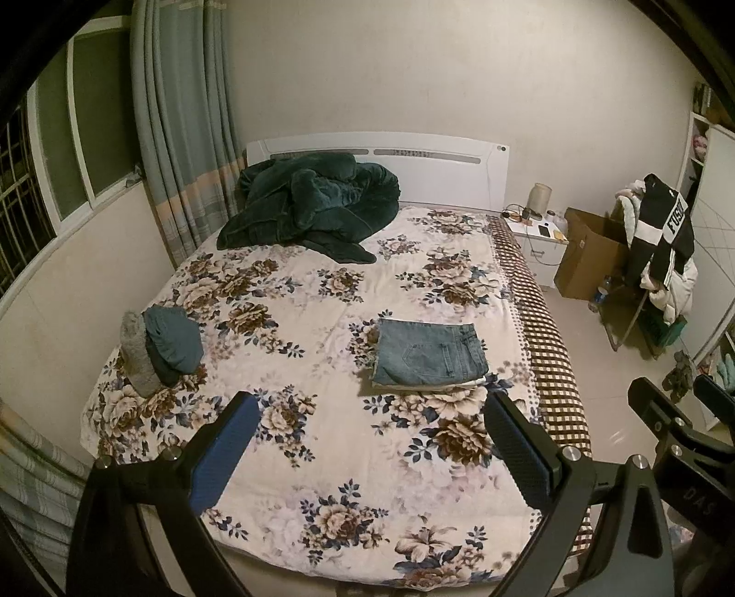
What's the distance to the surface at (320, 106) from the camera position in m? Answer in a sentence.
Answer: The camera is separated from the surface at (320, 106) by 1.55m.
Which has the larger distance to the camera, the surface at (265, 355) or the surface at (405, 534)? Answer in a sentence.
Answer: Between the surface at (405, 534) and the surface at (265, 355), the one that lies farther from the camera is the surface at (265, 355).
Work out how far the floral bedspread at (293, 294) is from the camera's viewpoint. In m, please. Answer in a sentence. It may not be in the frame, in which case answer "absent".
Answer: Seen from the camera, the floral bedspread at (293, 294) lies at a depth of 1.12m.
